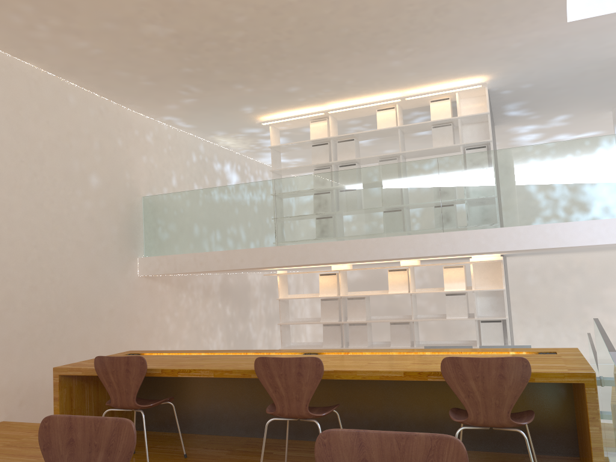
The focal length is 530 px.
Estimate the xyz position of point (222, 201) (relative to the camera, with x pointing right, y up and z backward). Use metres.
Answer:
(-1.01, 0.34, -6.27)

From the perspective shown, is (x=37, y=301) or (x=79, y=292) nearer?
(x=37, y=301)

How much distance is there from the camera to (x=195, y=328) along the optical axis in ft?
24.8

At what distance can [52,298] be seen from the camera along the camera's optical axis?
528 centimetres

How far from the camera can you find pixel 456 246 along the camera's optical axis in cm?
516

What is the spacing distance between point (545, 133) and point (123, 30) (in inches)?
281

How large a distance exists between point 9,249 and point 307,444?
10.8 feet

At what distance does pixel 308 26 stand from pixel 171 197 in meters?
2.78

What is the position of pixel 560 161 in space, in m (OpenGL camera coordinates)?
(2.36, 0.65, -4.97)

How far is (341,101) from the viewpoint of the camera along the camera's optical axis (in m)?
6.80

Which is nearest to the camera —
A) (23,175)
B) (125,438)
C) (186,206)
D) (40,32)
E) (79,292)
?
(125,438)

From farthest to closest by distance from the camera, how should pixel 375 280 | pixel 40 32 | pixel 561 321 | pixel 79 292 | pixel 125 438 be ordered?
pixel 375 280 → pixel 561 321 → pixel 79 292 → pixel 40 32 → pixel 125 438

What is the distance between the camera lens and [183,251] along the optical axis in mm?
6427

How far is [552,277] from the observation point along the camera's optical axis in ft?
31.8

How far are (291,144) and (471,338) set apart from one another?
18.1ft

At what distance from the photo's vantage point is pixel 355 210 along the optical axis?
5669 mm

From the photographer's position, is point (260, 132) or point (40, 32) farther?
point (260, 132)

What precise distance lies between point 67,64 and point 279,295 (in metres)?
3.71

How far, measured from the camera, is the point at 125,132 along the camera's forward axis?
652 centimetres

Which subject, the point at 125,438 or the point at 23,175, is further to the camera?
the point at 23,175

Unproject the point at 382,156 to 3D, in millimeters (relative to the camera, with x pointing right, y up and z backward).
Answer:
(936, 936, -6723)

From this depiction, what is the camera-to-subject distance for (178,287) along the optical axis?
725cm

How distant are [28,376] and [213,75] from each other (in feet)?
11.5
